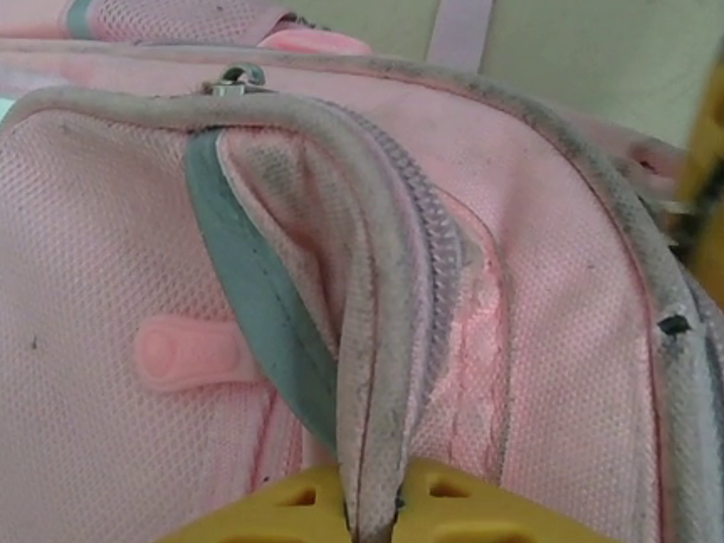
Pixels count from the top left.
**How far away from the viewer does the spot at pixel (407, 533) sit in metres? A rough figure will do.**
Measured from the camera, the spot at pixel (407, 533) is 0.07 m away.

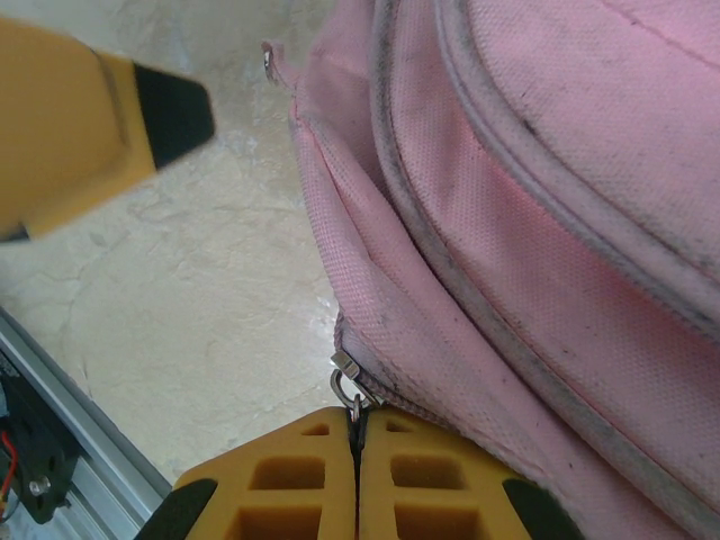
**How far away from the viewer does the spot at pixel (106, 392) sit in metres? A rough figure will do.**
Measured from the camera, the spot at pixel (106, 392) is 0.27 m away.

